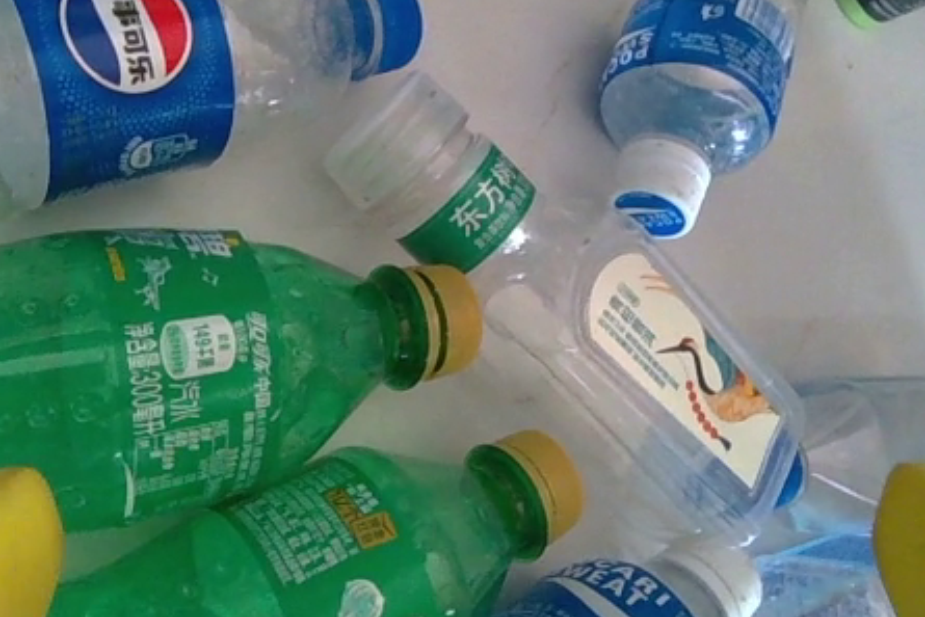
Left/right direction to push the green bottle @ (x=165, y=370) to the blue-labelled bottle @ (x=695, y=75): right.
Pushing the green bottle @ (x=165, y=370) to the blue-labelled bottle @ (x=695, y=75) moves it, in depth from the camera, farther
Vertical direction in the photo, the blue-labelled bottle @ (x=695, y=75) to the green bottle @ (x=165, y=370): down.
